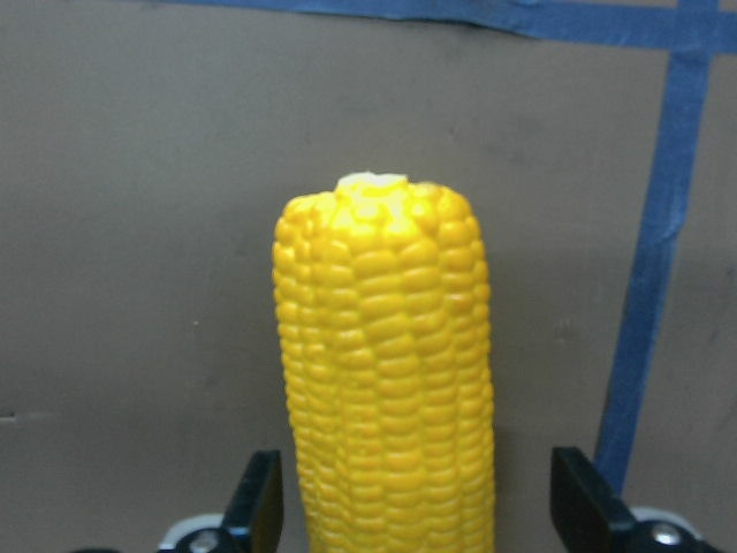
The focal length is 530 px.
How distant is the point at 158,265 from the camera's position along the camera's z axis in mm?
163

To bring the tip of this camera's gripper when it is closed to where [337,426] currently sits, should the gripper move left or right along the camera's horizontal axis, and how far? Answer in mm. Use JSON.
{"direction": "left", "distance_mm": 20}

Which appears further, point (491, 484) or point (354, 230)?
point (491, 484)

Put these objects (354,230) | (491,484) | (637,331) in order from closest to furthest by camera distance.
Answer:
(354,230) → (491,484) → (637,331)

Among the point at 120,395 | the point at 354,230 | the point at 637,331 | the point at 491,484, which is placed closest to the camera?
the point at 354,230

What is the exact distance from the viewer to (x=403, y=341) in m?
0.109

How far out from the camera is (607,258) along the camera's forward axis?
0.146m

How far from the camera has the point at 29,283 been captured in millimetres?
169

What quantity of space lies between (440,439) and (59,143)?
14.0 cm

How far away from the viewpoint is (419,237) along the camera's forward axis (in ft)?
0.354

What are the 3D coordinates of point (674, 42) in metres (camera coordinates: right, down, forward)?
(0.077, -0.060, 0.135)

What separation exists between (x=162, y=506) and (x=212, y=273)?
8.2 centimetres

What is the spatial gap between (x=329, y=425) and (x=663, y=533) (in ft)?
0.228

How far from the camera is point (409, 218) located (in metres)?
0.108

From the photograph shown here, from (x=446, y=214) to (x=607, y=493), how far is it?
75 mm

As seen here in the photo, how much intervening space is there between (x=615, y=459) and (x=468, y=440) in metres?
0.064

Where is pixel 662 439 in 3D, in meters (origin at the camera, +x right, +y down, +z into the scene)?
(0.083, 0.047, 0.152)

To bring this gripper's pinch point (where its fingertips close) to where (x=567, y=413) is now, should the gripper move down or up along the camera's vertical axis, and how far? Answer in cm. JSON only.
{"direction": "up", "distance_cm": 1.9}

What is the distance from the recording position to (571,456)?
14.1 centimetres

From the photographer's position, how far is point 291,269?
116mm

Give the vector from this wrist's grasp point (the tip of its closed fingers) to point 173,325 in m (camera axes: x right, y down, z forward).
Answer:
(-0.074, -0.043, 0.005)

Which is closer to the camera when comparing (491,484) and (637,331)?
(491,484)

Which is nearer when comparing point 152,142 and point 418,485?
point 418,485

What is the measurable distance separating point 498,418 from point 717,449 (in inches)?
2.44

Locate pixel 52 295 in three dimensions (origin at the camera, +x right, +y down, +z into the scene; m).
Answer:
(-0.102, 0.006, 0.169)

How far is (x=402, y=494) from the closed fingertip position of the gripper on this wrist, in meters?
0.048

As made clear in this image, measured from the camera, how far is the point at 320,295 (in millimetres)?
110
